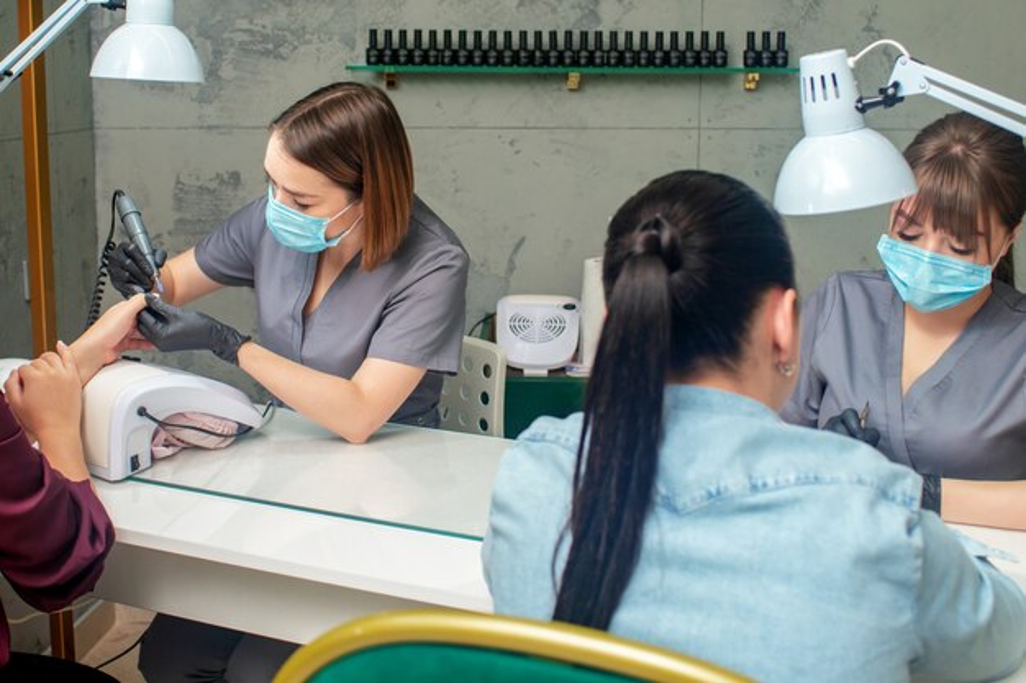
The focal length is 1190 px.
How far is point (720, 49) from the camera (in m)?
3.578
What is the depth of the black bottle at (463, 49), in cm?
357.3
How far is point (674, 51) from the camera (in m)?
3.556
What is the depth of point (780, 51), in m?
3.555
